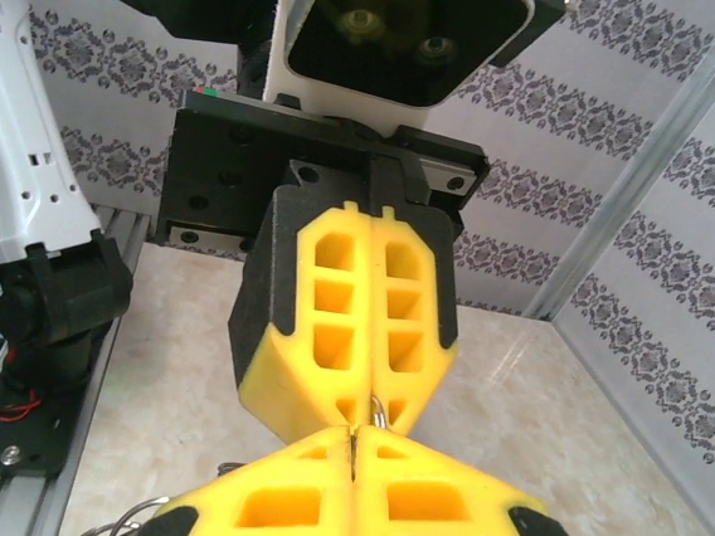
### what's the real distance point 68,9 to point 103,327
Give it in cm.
Between point 68,9 and point 103,327, the distance is 36.7cm.

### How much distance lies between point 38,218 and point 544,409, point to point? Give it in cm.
The distance of point 38,218 from point 544,409 is about 63.4cm.

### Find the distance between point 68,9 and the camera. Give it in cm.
In this image, the depth of point 68,9 is roughly 54.6cm.

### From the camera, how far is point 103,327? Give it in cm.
The camera sees point 103,327 at a depth of 46.4cm.

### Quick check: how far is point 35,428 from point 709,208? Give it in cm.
Point 35,428 and point 709,208 sit about 87.0cm from each other.

